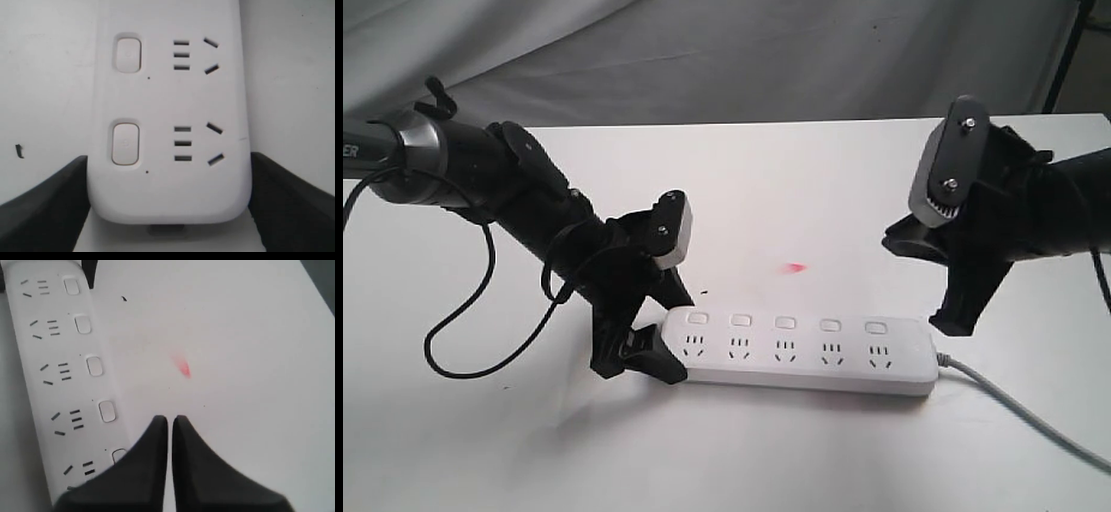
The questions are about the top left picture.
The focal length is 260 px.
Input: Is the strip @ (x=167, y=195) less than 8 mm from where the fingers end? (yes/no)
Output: No.
